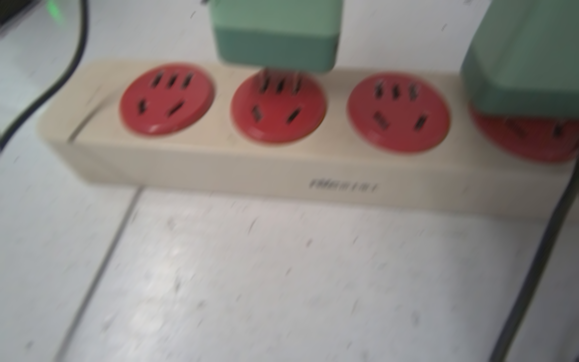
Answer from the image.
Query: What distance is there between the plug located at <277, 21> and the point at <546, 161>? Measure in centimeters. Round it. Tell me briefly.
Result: Straight line: 10 centimetres.
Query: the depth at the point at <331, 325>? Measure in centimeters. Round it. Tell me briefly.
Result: It's 10 centimetres away.
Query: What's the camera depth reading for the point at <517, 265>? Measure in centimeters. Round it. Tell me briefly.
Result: 10 centimetres from the camera.
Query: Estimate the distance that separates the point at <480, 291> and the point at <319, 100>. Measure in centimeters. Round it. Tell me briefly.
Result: 9 centimetres or so.
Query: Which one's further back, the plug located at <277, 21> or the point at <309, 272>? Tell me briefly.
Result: My answer is the point at <309, 272>.
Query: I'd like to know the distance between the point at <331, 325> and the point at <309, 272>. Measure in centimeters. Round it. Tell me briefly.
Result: That's roughly 2 centimetres.
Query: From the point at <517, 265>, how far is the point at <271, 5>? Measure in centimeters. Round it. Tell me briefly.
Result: Best guess: 12 centimetres.
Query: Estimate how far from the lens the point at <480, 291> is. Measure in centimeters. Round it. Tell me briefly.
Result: Its depth is about 10 centimetres.
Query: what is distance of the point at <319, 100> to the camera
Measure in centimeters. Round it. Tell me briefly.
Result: The point at <319, 100> sits about 10 centimetres away.
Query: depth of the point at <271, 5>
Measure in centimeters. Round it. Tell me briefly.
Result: About 8 centimetres.
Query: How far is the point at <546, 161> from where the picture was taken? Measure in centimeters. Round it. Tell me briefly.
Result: About 9 centimetres.
